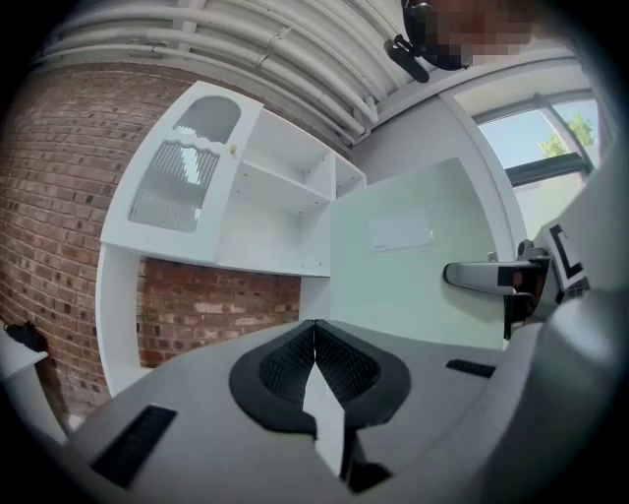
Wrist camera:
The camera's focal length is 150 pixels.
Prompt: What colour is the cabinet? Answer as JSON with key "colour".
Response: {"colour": "white"}

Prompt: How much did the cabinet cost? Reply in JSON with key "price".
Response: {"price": "can't tell from the photo"}

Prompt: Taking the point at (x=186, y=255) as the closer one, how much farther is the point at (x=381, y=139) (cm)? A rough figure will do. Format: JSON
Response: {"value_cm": 93}

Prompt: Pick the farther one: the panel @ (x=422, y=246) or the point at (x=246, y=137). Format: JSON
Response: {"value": "point at (x=246, y=137)"}

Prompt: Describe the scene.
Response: A wide-angle view shows a room with a brick wall, a white cabinet with a glass-fronted door and open shelves, and a pale green board beside it. White pipes run along the ceiling, and a window on the right lets in daylight. Parts of a gripper fill the foreground, and a person's blurred face is partly visible at the top.

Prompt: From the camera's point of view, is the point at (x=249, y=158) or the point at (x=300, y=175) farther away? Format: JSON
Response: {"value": "point at (x=300, y=175)"}

